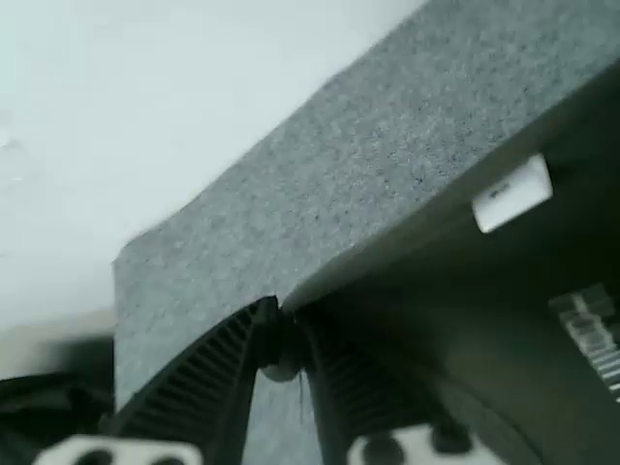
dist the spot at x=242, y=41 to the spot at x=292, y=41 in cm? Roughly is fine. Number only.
4
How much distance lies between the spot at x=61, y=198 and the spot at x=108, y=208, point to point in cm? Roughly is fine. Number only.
4
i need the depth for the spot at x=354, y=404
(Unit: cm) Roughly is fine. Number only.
9
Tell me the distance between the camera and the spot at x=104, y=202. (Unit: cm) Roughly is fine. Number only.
45
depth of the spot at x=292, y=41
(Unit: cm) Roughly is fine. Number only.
37
